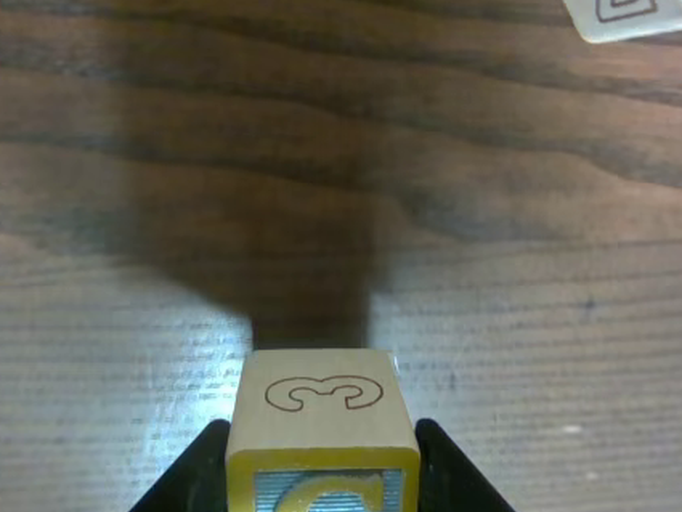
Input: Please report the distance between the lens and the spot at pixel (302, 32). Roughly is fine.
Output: Looking through the camera, the spot at pixel (302, 32) is about 104 mm away.
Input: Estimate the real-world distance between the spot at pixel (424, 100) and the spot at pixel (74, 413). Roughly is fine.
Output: As the crow flies, the spot at pixel (424, 100) to the spot at pixel (74, 413) is 107 mm.
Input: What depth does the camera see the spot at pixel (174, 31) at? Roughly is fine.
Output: From the viewpoint of this photo, the spot at pixel (174, 31) is 100 mm away.
